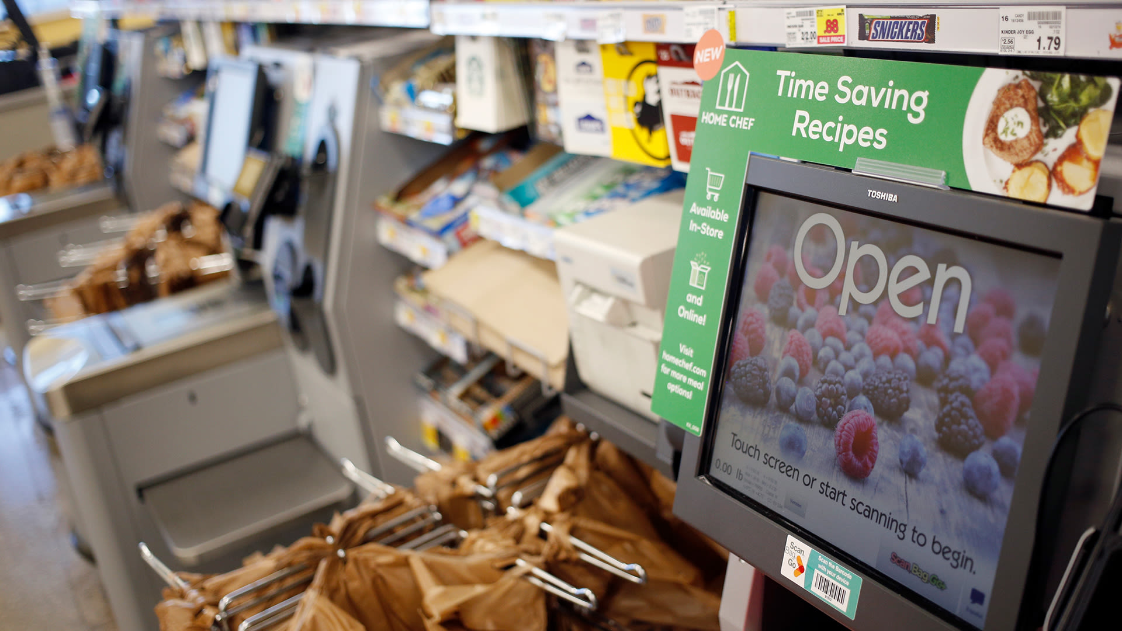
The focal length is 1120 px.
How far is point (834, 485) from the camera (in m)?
0.781
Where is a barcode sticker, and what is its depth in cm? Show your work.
Location: (821, 576)
Opposite edges: (783, 548), (856, 603)
Apparent span = sqrt((856 - 783)^2 + (603 - 548)^2) = 91 px
Actual span ≈ 6.3 cm
Distance from the camera = focal length * actual span / apparent span = 1120 * 6.3 / 91 = 77.5 cm
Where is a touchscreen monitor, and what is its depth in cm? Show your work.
Location: (882, 389)
Opposite edges: (835, 208), (949, 616)
Apparent span = sqrt((949 - 835)^2 + (616 - 208)^2) = 424 px
Actual span ≈ 28.1 cm
Distance from the camera = focal length * actual span / apparent span = 1120 * 28.1 / 424 = 74.2 cm
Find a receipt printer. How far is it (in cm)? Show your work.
Location: (619, 294)
Opposite edges: (613, 400), (626, 207)
Apparent span = sqrt((626 - 613)^2 + (400 - 207)^2) = 193 px
Actual span ≈ 18.7 cm
Distance from the camera = focal length * actual span / apparent span = 1120 * 18.7 / 193 = 108.5 cm
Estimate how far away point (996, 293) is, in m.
0.692
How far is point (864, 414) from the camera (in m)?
0.760
